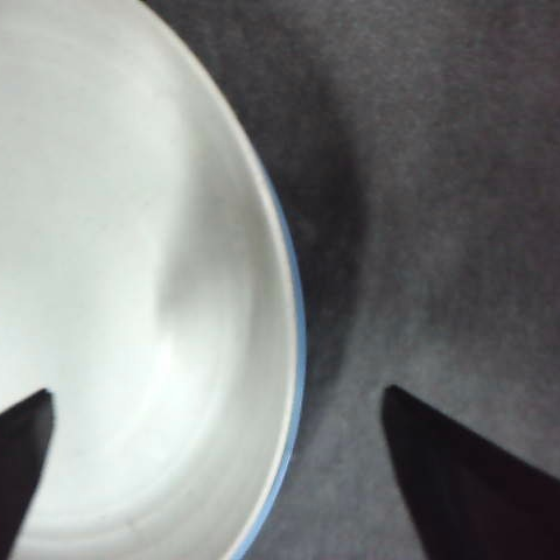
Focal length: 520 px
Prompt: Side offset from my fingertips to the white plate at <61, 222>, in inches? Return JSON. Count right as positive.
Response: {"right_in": -2.1}

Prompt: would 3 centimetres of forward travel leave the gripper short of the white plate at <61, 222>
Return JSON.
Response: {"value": true}

